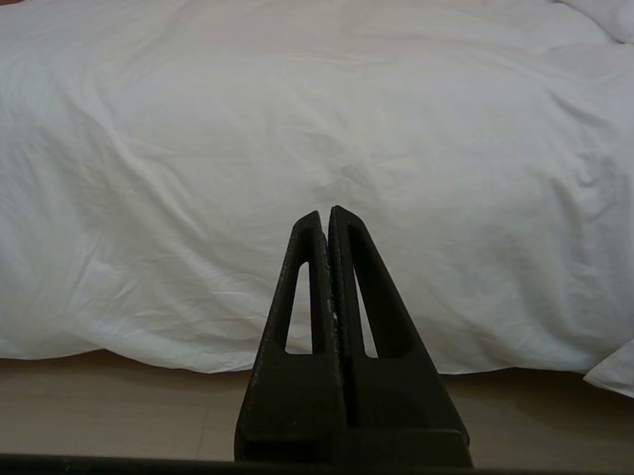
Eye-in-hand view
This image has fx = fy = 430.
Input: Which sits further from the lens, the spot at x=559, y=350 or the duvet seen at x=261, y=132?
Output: The spot at x=559, y=350
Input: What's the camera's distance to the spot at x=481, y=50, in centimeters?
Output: 61.5 cm
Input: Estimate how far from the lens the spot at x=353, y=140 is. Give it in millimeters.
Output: 524 mm
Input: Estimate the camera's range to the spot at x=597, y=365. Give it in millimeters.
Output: 610 mm
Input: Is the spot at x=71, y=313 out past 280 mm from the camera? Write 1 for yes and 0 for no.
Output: 1
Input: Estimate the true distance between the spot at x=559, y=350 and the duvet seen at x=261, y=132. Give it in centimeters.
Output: 50.5 cm
